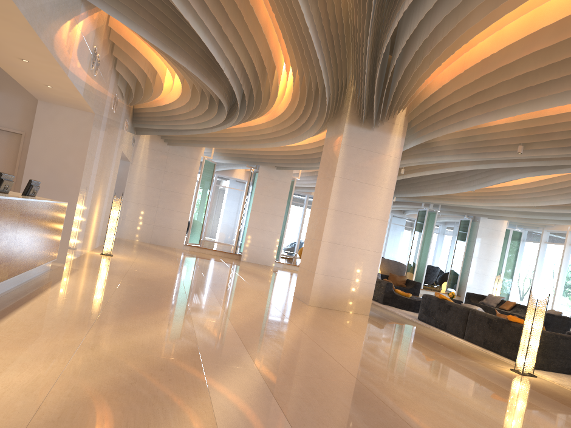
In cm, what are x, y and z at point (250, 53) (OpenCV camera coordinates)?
(-52, -238, 819)

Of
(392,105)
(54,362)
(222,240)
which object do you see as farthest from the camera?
(222,240)

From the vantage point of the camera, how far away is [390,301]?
43.1ft

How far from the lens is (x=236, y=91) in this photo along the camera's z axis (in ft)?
32.0

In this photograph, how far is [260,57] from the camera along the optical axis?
9.00 m

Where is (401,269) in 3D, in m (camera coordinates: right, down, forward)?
(5.10, 2.46, 23.51)

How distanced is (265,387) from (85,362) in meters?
1.36

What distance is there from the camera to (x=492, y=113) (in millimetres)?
8099

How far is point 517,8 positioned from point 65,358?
5.63 metres

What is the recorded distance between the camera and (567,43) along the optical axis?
600cm

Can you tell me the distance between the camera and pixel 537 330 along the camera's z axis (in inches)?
285

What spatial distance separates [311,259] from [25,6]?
6936mm

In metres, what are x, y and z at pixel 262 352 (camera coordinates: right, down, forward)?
(-0.24, 1.41, 5.42)

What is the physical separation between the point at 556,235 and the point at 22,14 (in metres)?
20.9

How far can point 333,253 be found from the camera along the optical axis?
1022 cm

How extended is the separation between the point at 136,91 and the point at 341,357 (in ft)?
34.4

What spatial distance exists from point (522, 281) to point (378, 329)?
15936 mm

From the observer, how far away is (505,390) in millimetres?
5886

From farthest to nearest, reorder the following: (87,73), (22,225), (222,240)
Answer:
1. (222,240)
2. (87,73)
3. (22,225)

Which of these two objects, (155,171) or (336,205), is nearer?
(336,205)

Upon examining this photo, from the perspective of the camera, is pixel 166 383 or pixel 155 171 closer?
pixel 166 383

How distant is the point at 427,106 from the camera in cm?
929

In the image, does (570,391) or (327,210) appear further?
(327,210)
